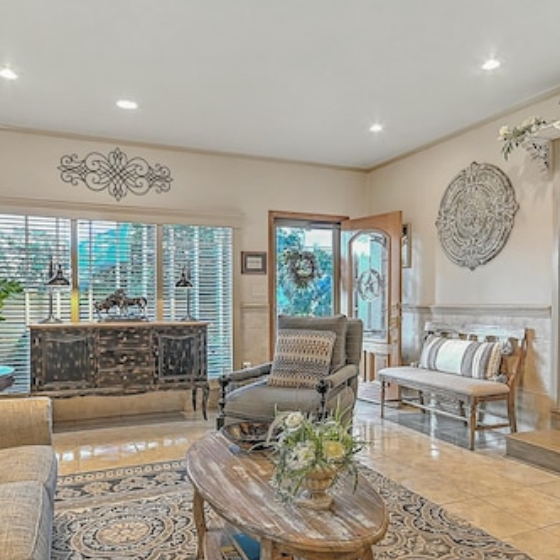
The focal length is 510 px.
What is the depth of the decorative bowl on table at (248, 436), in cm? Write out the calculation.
Endpoints: (220, 430), (269, 432)
Actual size ≈ 23.4 cm
Apparent size = √((269 − 220)² + (432 − 430)²) = 49 px
Distance from the camera = focal length × actual size ÷ apparent size = 510 × 23.4 ÷ 49 = 243.6 cm
